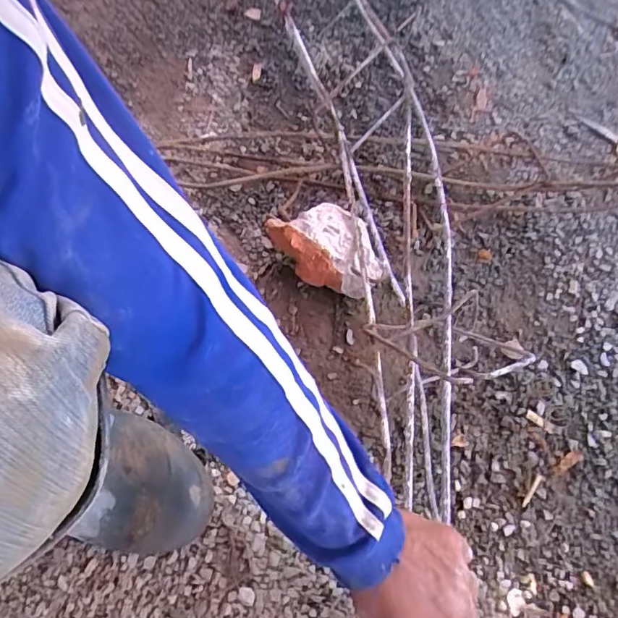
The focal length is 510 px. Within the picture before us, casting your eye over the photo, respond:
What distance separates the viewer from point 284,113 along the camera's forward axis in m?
0.690

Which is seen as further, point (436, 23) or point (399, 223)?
point (436, 23)

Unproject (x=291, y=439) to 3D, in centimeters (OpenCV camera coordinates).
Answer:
(-1.1, 7.8, 30.8)

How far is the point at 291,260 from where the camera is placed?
0.585 metres

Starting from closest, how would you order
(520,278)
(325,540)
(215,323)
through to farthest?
(215,323)
(325,540)
(520,278)

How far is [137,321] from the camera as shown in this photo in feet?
0.760

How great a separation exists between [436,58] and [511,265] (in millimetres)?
358

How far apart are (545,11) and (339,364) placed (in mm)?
728

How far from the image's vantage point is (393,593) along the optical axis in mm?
366

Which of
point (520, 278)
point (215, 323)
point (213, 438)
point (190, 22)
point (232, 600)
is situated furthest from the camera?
point (190, 22)

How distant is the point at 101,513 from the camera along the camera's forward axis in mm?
446

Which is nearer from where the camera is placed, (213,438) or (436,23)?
(213,438)

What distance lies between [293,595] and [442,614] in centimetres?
15.6

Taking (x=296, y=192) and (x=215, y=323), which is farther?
(x=296, y=192)

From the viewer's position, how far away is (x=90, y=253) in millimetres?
207

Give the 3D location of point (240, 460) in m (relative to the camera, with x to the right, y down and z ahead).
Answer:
(-0.042, 0.094, 0.317)

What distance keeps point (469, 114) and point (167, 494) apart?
2.013 feet

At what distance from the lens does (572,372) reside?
54.6cm

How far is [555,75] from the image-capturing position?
0.746 meters

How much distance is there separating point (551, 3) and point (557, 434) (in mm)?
732

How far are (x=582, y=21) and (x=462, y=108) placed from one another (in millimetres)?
296

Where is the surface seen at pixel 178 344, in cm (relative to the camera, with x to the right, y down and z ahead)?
(-6.4, 1.7, 25.3)

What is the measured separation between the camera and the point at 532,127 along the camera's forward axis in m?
0.705
